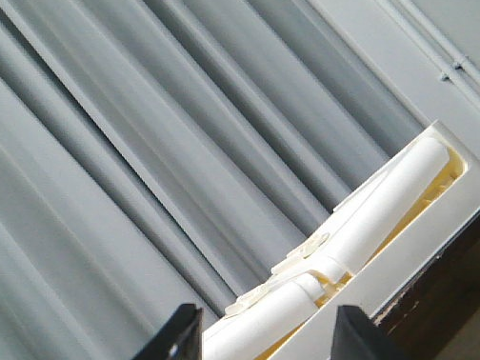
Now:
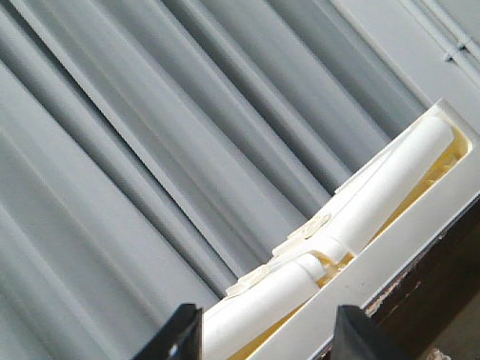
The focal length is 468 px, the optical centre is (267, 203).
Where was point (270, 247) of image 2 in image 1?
[270, 264]
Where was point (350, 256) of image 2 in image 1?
[349, 276]
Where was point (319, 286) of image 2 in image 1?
[318, 306]
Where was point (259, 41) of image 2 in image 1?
[258, 61]
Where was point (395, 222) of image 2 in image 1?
[393, 242]
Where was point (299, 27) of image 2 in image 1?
[297, 47]
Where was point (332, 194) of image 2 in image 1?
[331, 213]
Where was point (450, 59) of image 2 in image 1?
[447, 78]
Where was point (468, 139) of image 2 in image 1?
[463, 160]
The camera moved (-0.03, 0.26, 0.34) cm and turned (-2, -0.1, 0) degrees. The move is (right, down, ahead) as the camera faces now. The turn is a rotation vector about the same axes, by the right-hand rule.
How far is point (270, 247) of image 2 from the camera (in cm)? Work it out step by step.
Same point in image 1: (270, 264)
Lens distortion: small
Corrected for the turn = (270, 264) rotated by (2, 0.1, 0) degrees = (271, 247)
Shift in x = 271 - 270 = 1 px, too small to triangulate
Depth by eye ≈ 89.7 cm
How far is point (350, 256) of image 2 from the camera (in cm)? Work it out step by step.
Same point in image 1: (349, 276)
Lens distortion: small
Corrected for the turn = (349, 276) rotated by (2, 0.1, 0) degrees = (349, 259)
Shift in y = 259 - 256 = 3 px, too small to triangulate
Depth by eye ≈ 32.4 cm
